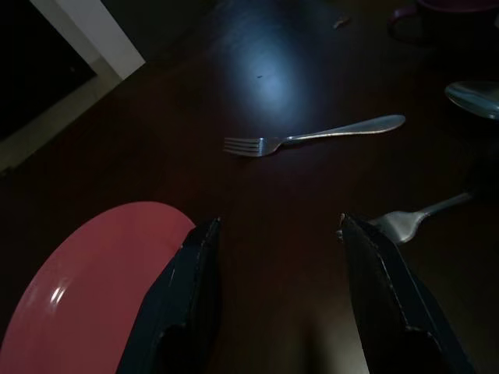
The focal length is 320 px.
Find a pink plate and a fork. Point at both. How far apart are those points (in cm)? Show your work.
Pink plate: pixel (72, 322), depth ≈ 29.0 cm
Fork: pixel (257, 147), depth ≈ 32.0 cm
Offset in the image plane ≈ 23.9 cm
Depth offset = 32.0 - 29.0 = 3.0 cm
Straight-line distance = √(offset in the image plane² + depth offset²) = √(23.9² + 3.0²) = 24.1 cm
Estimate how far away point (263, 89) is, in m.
0.374
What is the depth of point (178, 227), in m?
0.295
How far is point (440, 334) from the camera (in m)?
0.062
